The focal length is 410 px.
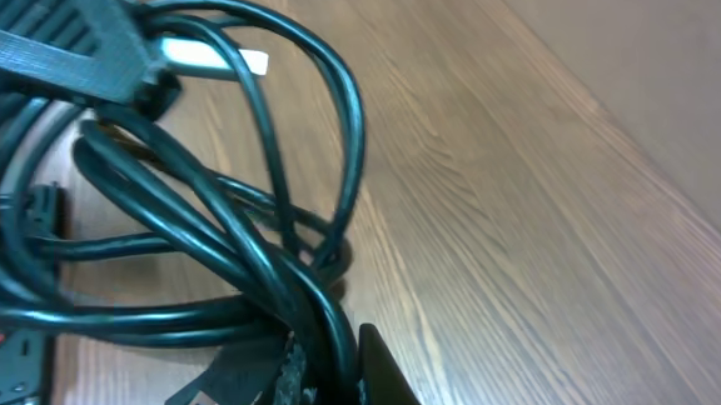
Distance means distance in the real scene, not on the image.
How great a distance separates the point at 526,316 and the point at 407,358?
135 millimetres

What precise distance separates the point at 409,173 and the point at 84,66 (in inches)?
17.57

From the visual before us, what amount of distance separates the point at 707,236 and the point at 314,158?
1.594 feet

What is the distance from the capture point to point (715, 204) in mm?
490

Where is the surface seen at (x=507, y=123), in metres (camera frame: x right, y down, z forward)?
(0.209, -0.113, 0.580)

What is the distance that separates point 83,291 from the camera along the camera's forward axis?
437 millimetres

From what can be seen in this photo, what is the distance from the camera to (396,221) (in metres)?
0.49

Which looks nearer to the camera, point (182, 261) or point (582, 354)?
point (582, 354)

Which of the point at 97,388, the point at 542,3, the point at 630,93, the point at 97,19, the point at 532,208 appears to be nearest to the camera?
the point at 97,19

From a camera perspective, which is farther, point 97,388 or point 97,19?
point 97,388

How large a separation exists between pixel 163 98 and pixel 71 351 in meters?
0.41

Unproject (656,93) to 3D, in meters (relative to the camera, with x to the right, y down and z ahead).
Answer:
(0.379, -0.140, 0.522)

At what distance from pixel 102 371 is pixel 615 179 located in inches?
24.89

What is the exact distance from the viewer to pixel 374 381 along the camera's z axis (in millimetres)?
66

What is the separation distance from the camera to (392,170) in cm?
53.1

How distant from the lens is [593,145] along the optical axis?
560 millimetres

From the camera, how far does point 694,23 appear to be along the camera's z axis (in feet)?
1.51

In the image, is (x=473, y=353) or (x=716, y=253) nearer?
(x=473, y=353)

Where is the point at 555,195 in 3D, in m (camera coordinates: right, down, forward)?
(0.244, -0.009, 0.514)

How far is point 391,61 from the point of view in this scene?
0.65 m

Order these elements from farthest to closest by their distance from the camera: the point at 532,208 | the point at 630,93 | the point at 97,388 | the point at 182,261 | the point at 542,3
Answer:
the point at 542,3 → the point at 630,93 → the point at 532,208 → the point at 182,261 → the point at 97,388

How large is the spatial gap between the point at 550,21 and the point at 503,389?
567mm

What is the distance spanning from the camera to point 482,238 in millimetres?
481
